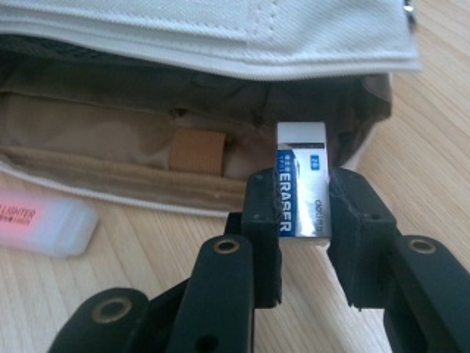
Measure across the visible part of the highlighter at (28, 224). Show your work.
True span ≈ 2.4 cm
Opposite edges: (25, 248), (32, 194)
Span in the image = √((32 − 25)² + (248 − 194)²) = 54 px
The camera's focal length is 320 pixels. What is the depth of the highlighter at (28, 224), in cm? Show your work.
Depth = focal length × true span / span in the image = 320 × 2.4 / 54 = 14.2 cm
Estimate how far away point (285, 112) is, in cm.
15.9
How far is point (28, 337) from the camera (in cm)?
12.7
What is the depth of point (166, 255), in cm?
14.0
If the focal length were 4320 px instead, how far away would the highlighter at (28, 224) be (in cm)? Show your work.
Depth = focal length × true span / span in the image = 4320 × 2.4 / 54 = 192.0 cm
